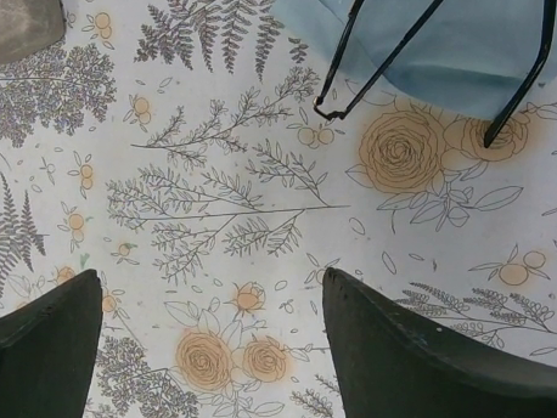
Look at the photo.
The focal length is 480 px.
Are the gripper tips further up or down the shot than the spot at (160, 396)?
Up
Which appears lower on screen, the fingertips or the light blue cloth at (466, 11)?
The fingertips
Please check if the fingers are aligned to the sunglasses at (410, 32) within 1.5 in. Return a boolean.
False
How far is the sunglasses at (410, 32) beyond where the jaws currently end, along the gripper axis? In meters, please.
About 0.119 m
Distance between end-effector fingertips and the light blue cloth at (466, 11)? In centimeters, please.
About 17.2 cm
